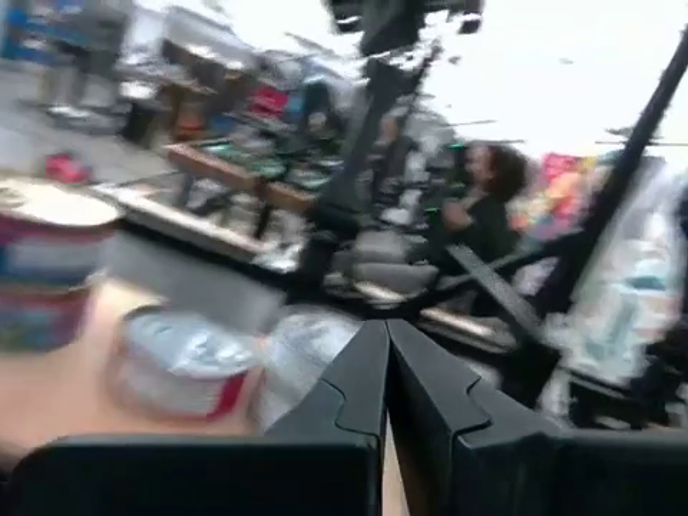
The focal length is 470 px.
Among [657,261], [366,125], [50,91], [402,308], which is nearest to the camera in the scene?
[366,125]

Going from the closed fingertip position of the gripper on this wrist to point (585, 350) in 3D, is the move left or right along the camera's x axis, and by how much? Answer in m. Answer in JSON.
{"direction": "right", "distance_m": 1.642}

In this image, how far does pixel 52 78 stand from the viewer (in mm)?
4225

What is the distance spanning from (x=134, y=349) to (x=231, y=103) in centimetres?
407.6

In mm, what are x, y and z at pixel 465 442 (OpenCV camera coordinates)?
(15, 22, 56)

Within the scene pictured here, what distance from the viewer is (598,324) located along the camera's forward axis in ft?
10.332

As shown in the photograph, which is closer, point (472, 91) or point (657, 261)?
point (657, 261)

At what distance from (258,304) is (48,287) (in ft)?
1.089

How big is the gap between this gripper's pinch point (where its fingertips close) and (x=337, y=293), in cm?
61.1

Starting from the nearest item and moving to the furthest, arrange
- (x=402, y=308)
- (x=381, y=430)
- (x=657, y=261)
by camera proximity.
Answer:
(x=381, y=430), (x=402, y=308), (x=657, y=261)

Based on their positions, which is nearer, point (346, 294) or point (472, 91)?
point (346, 294)

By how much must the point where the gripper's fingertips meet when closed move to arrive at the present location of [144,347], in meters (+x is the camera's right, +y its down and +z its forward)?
(-0.118, 0.028, 0.140)

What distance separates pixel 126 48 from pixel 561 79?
3706mm

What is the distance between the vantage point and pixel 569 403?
748 millimetres

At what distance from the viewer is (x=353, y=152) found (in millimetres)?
640

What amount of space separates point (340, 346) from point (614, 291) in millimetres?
3417

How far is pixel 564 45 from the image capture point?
3.626m

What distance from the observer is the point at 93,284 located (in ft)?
0.949

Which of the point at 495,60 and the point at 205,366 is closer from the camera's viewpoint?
the point at 205,366

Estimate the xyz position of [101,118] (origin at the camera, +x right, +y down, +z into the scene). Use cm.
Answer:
(-223.4, -128.5, 426.9)

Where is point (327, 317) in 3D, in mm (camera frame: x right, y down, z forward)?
(-11, 40, 312)

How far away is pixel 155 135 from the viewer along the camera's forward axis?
4.228 m

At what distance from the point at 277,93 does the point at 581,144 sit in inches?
98.88

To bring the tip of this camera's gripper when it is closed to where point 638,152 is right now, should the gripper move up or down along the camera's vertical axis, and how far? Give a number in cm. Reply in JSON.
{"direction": "up", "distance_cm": 17.4}

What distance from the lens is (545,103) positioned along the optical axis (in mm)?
3742

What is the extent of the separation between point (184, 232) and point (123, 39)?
424.3cm

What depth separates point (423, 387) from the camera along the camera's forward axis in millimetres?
70
